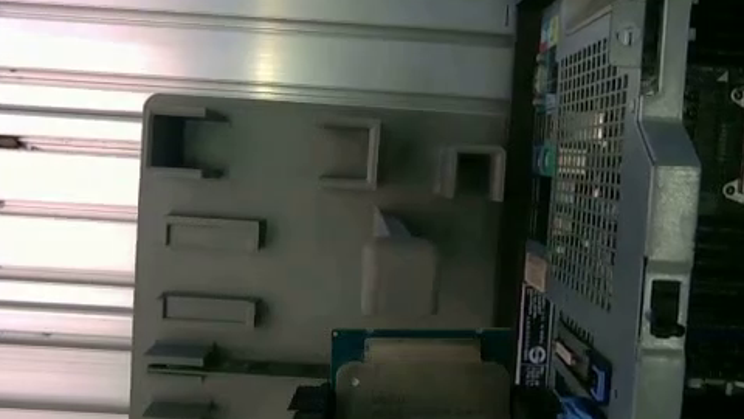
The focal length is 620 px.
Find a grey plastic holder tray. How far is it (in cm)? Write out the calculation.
Pixel: (298, 221)
Edge pixels: (137, 266), (493, 285)
Size in pixels = √((493 − 137)² + (285 − 266)²) = 357 px
Real size ≈ 21.3 cm
Distance = focal length × real size / size in pixels = 620 × 21.3 / 357 = 37.0 cm
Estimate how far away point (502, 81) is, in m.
0.373
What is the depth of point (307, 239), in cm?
36.6
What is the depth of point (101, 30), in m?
0.365
